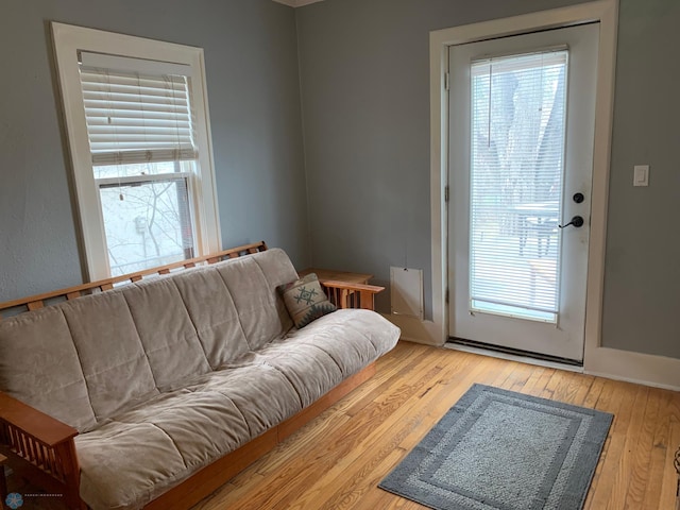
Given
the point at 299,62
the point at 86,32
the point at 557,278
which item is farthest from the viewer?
the point at 299,62

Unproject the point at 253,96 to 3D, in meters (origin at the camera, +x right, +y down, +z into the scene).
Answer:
(-0.58, -1.07, 3.49)

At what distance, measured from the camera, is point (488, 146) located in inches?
128

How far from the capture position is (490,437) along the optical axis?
249 cm

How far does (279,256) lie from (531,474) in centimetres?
188

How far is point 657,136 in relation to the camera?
2.68 meters

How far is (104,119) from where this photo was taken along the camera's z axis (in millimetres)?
2650

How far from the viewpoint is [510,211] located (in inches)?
127

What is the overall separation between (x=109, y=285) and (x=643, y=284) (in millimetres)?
2839

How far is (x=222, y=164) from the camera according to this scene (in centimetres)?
330

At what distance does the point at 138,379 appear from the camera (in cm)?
237

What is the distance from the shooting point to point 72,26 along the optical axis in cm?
246

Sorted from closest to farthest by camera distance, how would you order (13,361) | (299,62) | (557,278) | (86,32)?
(13,361) → (86,32) → (557,278) → (299,62)

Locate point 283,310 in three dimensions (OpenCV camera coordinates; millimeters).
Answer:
(-344, 337, 3146)

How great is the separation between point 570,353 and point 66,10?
330cm

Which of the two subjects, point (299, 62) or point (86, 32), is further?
point (299, 62)

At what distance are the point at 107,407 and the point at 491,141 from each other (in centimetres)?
257

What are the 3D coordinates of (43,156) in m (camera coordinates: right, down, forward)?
(-1.37, -0.45, 2.41)

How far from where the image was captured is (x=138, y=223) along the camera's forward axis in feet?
9.46

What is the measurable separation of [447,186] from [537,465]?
1.82 metres

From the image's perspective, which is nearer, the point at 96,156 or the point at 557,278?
the point at 96,156

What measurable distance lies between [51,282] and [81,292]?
5.6 inches
